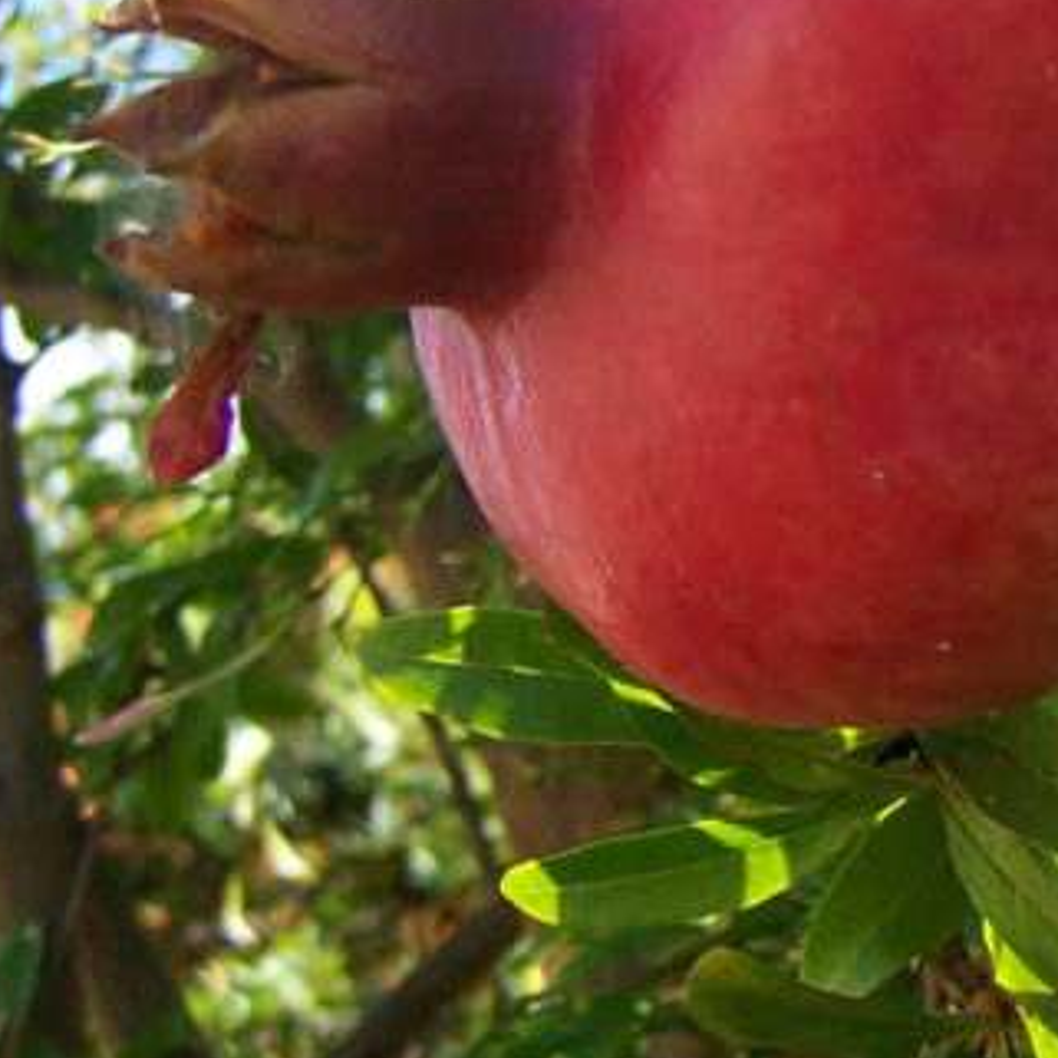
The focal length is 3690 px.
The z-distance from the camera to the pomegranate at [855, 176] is 0.291 m.
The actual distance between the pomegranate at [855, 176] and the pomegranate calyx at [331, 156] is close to 0.044 m.
